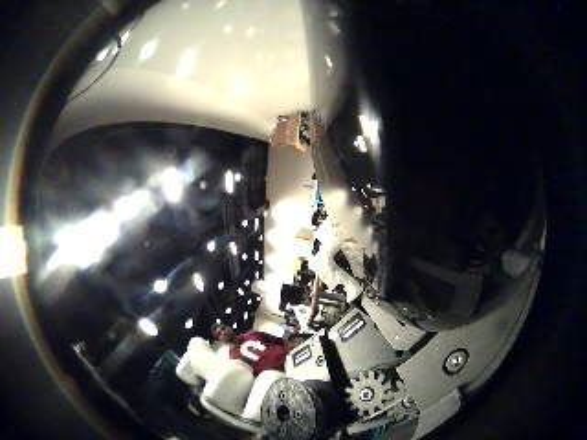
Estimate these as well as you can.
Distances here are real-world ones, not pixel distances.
Prompt: How far is point column 195, row 281 from point column 217, row 147?
Response: 3.89 meters.

Prompt: Between point column 259, row 167 and point column 265, row 283, what's the distance?
Response: 5.45 meters.

Prompt: Say how far point column 285, row 296 is from point column 309, row 281.
Response: 0.44 meters.

Prompt: Which is more close to camera, point column 265, row 283 or point column 309, row 281?
Response: Point column 309, row 281.

Prompt: Which one's nearer, point column 195, row 281 or point column 285, row 296?
Response: Point column 285, row 296.

Prompt: Seen from the camera, which is farther off, point column 244, row 110 or point column 259, row 167?
Response: Point column 259, row 167.

